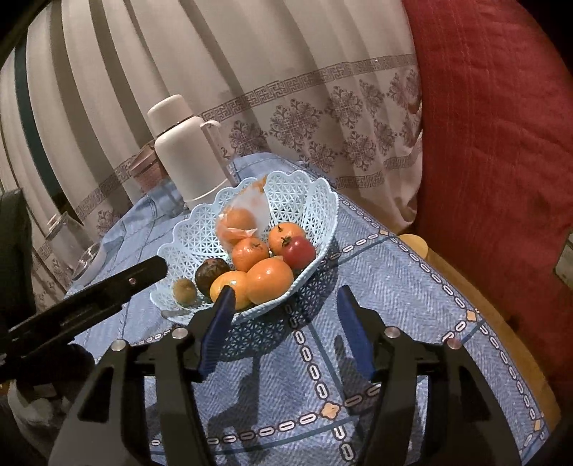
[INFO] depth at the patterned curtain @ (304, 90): 595 millimeters
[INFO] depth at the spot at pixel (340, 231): 242 millimeters
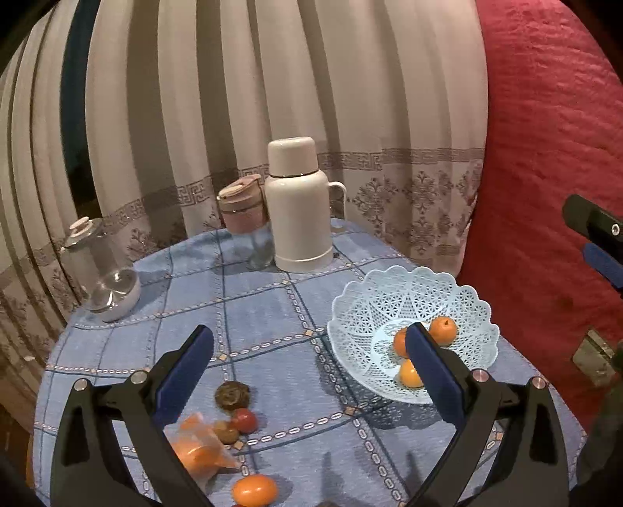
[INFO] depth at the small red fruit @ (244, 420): 200 millimeters
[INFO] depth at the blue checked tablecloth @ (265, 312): 368 millimeters
